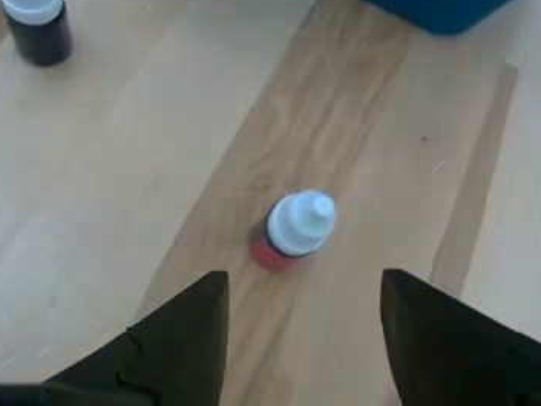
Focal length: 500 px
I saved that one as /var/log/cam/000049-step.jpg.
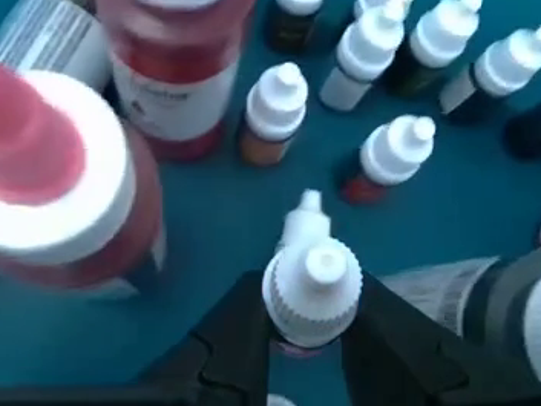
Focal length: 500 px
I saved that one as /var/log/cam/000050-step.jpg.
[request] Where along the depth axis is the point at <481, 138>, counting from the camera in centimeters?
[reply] 19.8cm
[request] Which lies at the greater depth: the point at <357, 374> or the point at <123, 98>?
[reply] the point at <123, 98>
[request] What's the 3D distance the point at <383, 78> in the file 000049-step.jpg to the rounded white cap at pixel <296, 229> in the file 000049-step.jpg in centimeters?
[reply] 10.3cm
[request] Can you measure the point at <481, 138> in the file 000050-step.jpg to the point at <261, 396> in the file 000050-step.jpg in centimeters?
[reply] 16.4cm
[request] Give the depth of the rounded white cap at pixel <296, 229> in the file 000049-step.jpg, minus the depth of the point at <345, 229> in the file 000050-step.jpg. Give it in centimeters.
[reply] -3.4cm
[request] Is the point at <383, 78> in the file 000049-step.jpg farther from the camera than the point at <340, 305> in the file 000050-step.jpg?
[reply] yep
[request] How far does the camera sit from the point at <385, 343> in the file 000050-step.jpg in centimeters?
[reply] 7.0cm
